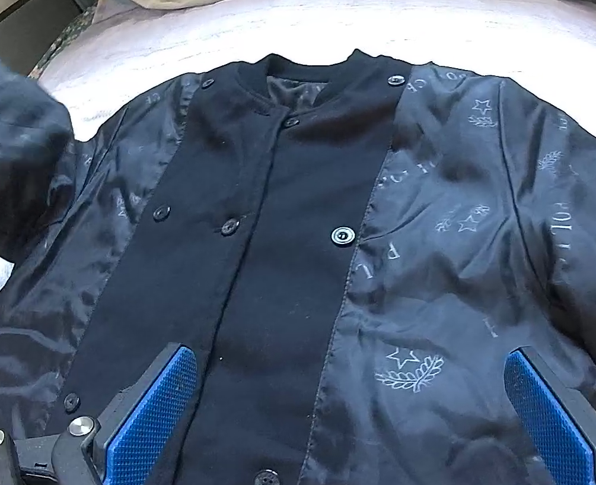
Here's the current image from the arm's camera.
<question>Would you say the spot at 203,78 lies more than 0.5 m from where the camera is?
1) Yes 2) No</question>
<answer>2</answer>
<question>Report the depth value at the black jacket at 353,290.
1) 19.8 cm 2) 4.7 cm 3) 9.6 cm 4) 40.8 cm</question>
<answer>1</answer>
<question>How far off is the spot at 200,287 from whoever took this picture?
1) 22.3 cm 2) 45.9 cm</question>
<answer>1</answer>
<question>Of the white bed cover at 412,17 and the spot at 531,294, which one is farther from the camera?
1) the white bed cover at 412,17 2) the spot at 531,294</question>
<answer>1</answer>
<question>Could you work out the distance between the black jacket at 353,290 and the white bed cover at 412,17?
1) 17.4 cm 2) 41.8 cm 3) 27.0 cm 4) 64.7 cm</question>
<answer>2</answer>
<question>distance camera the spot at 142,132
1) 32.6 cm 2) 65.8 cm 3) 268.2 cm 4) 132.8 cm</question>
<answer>1</answer>
